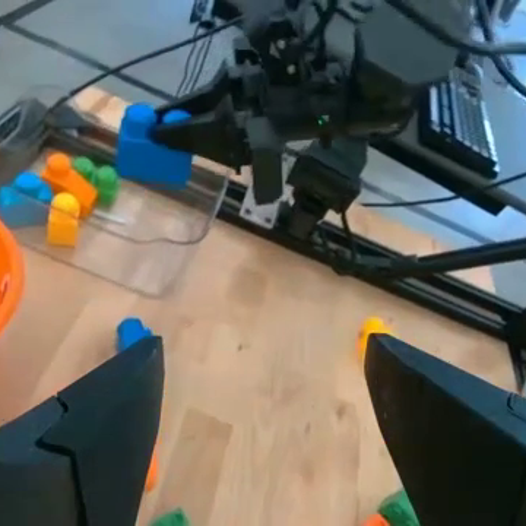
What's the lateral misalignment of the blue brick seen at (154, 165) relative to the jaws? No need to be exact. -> 7 centimetres to the left
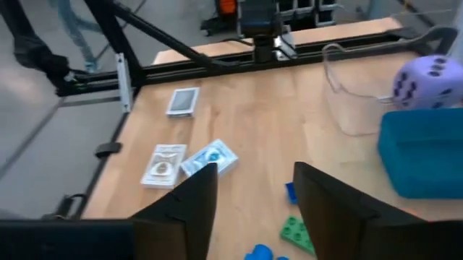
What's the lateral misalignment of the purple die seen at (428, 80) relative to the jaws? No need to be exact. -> 32 centimetres to the right
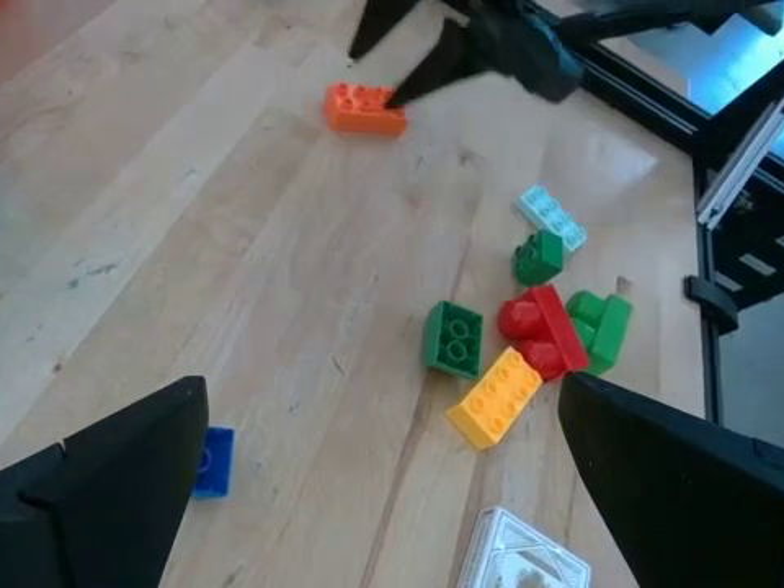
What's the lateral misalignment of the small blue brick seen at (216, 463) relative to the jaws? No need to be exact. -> 7 centimetres to the left
